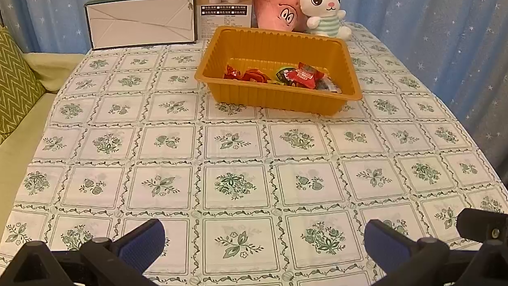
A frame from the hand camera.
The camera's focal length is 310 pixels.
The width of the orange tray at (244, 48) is 268 millimetres.
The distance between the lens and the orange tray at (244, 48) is 613 millimetres.
